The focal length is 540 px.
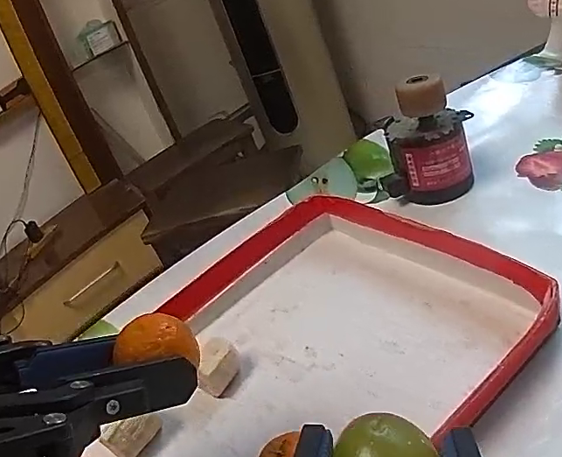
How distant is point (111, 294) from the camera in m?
1.81

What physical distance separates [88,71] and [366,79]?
1.12 metres

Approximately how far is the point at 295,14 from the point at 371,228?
5.750 ft

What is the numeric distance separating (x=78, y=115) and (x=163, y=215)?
2.906ft

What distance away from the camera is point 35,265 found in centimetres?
177.6

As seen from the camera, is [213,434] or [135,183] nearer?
[213,434]

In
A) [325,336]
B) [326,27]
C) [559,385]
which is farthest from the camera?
[326,27]

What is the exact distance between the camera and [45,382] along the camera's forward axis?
0.649 ft

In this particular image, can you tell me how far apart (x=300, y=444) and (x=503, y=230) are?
0.27 m

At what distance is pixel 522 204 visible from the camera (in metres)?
0.34

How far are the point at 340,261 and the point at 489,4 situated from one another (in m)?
1.43

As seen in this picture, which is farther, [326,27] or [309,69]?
[326,27]

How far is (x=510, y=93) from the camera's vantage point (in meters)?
0.49

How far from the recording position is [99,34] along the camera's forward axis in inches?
73.48

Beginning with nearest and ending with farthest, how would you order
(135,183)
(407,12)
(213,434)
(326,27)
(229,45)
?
(213,434) → (135,183) → (407,12) → (229,45) → (326,27)

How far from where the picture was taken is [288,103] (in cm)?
200.9

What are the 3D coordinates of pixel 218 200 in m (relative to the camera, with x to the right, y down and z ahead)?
(-0.146, -0.067, 1.245)

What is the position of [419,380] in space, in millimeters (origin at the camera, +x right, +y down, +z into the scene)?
(69, 75, 254)

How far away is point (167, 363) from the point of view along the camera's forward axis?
19.2 centimetres

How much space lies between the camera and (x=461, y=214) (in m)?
0.36

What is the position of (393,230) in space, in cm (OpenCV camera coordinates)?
(7.1, 0.1, 33.6)

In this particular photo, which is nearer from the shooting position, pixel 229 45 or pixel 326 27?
pixel 229 45
